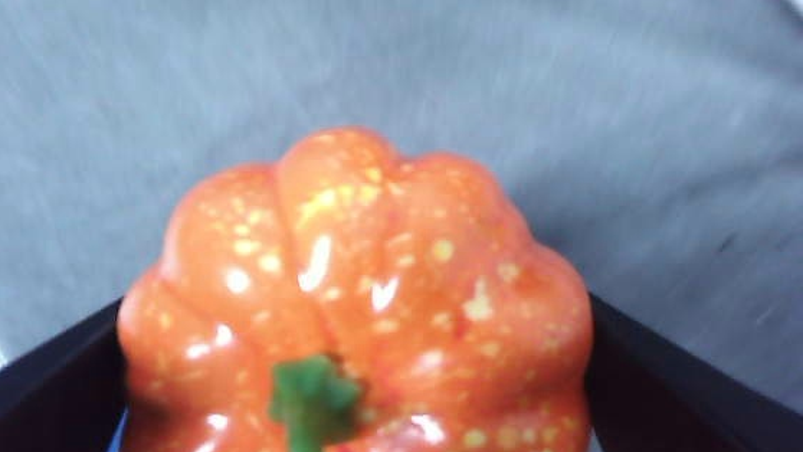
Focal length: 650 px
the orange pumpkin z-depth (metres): 0.08
